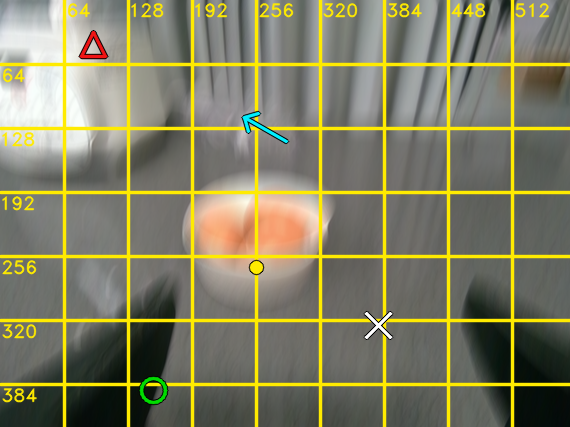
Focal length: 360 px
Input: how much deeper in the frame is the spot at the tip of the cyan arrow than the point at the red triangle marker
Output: roughly 7.0 inches
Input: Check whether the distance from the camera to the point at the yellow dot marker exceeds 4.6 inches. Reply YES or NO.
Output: YES
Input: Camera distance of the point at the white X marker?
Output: roughly 10.0 inches
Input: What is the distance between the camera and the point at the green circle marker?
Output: roughly 3.5 inches
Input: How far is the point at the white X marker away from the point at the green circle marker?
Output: roughly 7.8 inches
